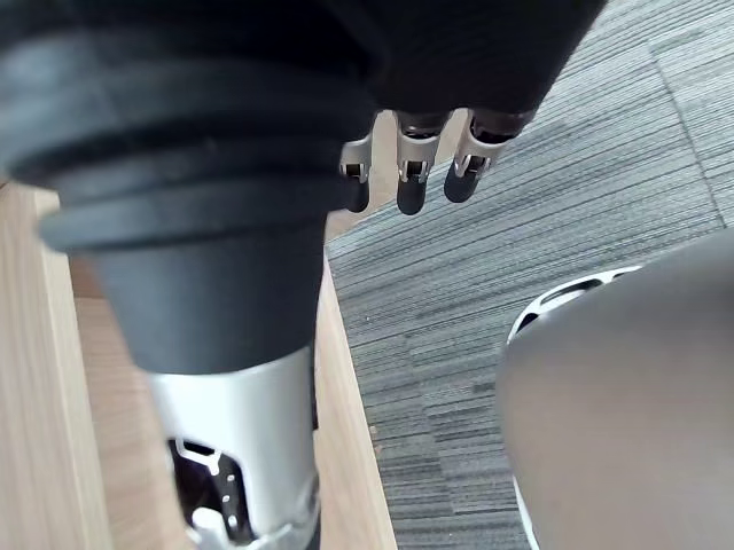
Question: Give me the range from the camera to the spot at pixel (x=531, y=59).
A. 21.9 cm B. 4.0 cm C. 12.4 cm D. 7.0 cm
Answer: D

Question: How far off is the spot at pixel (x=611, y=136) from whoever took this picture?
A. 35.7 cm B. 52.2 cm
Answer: B

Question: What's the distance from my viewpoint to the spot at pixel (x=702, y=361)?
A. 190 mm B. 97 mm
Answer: B

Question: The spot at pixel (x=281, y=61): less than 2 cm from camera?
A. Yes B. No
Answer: B

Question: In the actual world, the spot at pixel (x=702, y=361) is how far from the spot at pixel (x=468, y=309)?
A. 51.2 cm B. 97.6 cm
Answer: A

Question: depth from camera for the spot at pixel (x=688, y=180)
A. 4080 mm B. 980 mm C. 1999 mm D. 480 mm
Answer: D

